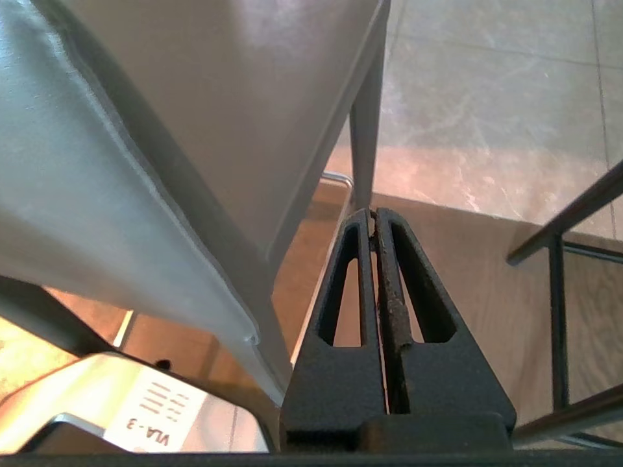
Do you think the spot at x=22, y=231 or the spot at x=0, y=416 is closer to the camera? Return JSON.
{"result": "spot at x=22, y=231"}
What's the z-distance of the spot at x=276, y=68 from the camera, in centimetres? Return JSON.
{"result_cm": 38.4}
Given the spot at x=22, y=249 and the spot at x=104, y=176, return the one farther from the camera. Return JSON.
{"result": "spot at x=22, y=249"}
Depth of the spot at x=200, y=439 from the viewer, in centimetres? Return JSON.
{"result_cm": 53.5}
